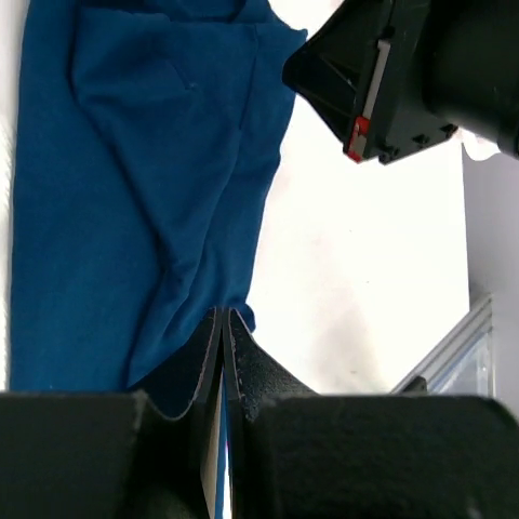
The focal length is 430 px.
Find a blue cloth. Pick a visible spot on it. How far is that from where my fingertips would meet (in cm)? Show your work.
Where the fingertips would meet: pixel (222, 315), depth ≈ 14.9 cm
Blue cloth: pixel (155, 103), depth ≈ 28.4 cm
Forward = object depth - fingertip depth = 28.4 - 14.9 = 13.5 cm
Right of the fingertips ≈ -4.7 cm
Down from the fingertips ≈ -12.6 cm
Distance = √(forward² + right² + down²) = √(13.5² + (-4.7)² + (-12.6)²) = 19.1 cm
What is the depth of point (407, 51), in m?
0.150
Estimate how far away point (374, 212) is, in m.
0.470
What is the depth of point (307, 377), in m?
0.457
